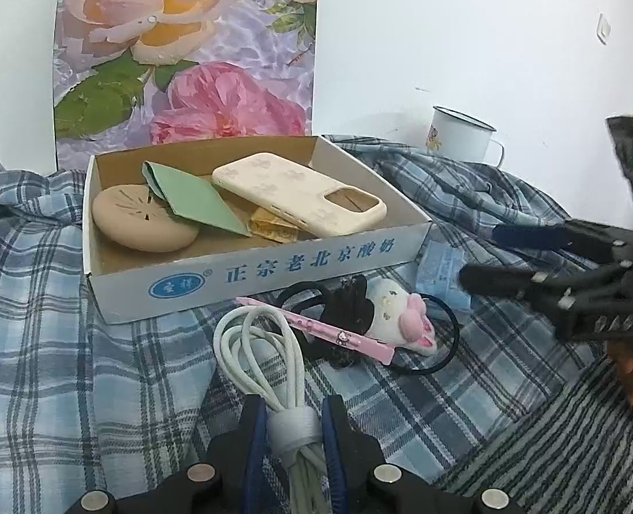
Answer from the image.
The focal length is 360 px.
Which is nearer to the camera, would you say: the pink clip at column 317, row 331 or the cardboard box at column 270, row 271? pink clip
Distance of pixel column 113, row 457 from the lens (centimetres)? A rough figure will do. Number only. 11
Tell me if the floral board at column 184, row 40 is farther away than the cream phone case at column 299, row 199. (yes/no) Yes.
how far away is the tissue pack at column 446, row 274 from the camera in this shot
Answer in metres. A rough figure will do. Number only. 0.22
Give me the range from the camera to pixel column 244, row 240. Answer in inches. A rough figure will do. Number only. 10
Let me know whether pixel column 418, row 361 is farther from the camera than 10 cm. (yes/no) Yes.
